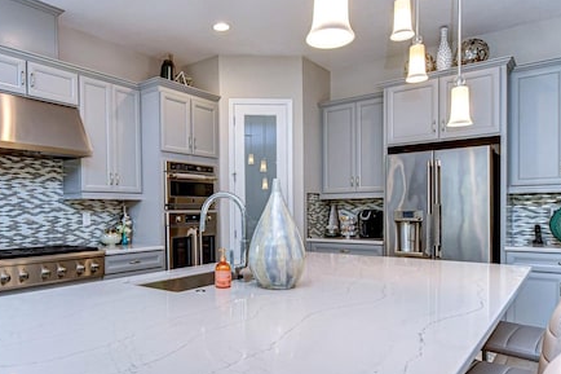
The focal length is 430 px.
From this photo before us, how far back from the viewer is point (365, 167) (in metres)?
4.65

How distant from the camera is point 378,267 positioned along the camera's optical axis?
2.35 metres

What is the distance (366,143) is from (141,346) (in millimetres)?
3964

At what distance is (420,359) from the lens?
963mm

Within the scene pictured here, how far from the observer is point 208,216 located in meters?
4.11

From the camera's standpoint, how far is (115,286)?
1.69 m

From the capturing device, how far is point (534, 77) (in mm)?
3834

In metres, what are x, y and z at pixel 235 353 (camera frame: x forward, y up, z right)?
(0.94, -0.37, -0.10)

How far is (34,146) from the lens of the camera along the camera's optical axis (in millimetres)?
2867

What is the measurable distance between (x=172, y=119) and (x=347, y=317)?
3.00 metres

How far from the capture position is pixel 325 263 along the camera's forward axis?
247 cm

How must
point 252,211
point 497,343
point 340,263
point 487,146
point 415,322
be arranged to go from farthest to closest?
point 252,211 > point 487,146 > point 340,263 > point 497,343 > point 415,322

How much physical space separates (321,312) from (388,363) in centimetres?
42

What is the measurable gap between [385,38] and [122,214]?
302 centimetres

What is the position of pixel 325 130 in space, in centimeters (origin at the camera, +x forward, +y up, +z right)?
(489, 63, 48)

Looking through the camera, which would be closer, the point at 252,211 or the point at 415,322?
the point at 415,322

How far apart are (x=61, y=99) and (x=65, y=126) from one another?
0.77 ft

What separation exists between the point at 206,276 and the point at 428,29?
3238 millimetres

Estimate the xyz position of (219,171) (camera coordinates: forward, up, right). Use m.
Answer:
(4.37, 0.16, -0.64)

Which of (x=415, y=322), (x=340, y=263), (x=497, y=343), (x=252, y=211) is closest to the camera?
(x=415, y=322)

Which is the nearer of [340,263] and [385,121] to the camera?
[340,263]

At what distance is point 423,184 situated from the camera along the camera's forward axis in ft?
13.0

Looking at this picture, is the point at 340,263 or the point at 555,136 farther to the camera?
the point at 555,136
